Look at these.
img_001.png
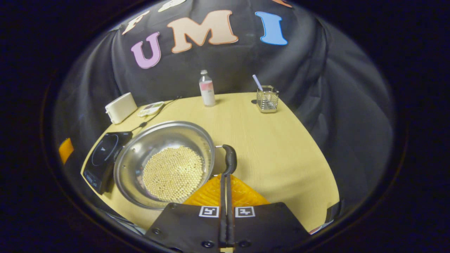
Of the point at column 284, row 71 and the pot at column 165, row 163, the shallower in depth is the pot at column 165, row 163.
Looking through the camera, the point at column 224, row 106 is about 52.4 centimeters away.
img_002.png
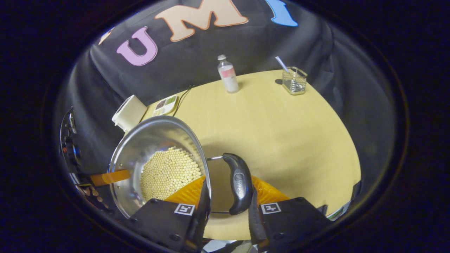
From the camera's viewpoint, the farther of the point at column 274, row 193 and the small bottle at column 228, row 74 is the small bottle at column 228, row 74.
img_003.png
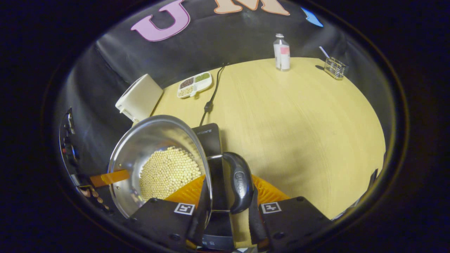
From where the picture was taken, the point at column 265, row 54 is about 43.2 centimeters away.
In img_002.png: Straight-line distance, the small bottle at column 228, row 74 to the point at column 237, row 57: 19.5 centimeters.
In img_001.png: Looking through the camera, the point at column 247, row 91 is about 64.5 centimeters away.
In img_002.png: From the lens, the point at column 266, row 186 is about 10.4 centimeters away.
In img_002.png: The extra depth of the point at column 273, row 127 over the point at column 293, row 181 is 11.2 centimeters.
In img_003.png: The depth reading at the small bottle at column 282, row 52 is 28.0 centimeters.
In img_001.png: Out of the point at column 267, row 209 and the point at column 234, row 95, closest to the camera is the point at column 267, row 209.
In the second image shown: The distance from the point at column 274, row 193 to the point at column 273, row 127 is 27.1 centimeters.
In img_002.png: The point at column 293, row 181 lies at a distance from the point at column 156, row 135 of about 34.3 centimeters.
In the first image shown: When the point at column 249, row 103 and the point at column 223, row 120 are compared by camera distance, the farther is the point at column 249, row 103.
